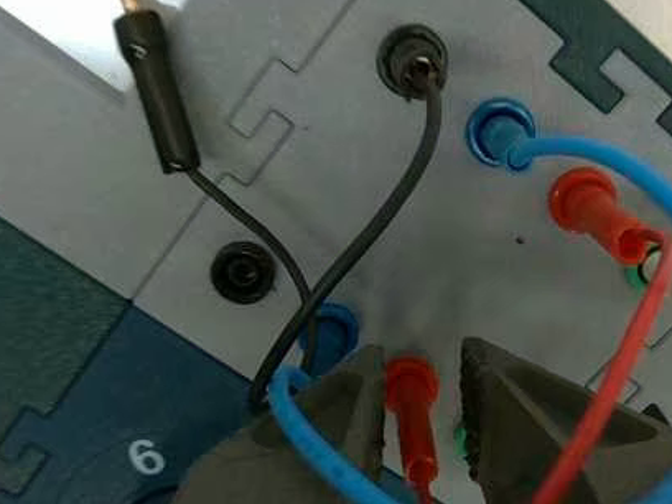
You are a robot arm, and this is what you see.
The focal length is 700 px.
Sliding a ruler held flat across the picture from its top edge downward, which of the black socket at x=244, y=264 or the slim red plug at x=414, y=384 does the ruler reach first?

the black socket

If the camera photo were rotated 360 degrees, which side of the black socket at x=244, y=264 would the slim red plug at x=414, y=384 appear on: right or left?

right

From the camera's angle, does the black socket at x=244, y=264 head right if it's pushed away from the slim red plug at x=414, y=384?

no

